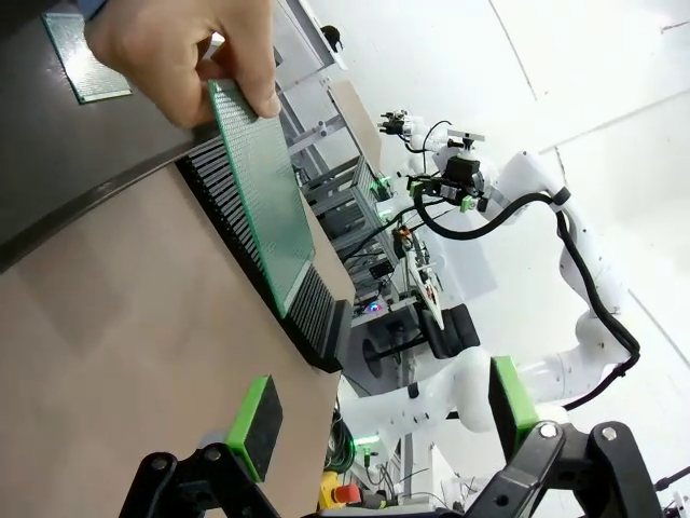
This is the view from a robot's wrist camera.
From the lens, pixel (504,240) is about 429.7 centimetres away.
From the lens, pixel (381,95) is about 378.5 centimetres away.
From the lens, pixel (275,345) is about 55.3 centimetres away.
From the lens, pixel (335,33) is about 286.4 centimetres away.
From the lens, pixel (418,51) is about 351.8 centimetres away.
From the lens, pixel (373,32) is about 344.9 centimetres away.
